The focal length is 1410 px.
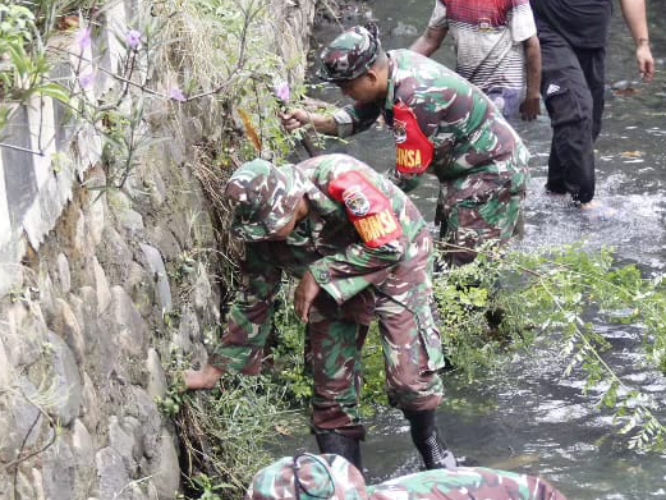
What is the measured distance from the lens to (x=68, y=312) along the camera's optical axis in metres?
4.48

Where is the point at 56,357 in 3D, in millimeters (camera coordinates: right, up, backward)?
(-826, -322, -4268)

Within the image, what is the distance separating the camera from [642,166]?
931cm

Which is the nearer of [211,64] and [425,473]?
[425,473]

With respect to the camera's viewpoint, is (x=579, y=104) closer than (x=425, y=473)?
No

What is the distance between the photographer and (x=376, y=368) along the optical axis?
20.5 ft

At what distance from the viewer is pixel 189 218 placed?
613 centimetres

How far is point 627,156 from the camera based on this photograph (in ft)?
31.2

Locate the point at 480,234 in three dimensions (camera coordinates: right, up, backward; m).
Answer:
(0.69, 0.07, -6.57)

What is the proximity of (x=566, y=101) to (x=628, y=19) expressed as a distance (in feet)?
2.50

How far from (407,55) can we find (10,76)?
262 centimetres

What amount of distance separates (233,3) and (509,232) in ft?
5.43

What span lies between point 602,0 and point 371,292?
3.51 m

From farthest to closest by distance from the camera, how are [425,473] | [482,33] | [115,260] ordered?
[482,33], [115,260], [425,473]

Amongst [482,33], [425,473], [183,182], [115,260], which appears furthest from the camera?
[482,33]

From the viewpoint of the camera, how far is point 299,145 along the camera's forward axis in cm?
844

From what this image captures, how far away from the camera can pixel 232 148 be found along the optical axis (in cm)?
668

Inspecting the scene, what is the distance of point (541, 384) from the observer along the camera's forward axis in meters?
6.56

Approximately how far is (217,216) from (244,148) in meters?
0.44

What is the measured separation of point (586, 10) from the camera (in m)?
8.11

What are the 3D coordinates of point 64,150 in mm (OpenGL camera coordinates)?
(-857, 319, -4564)

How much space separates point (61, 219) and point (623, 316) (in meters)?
3.51
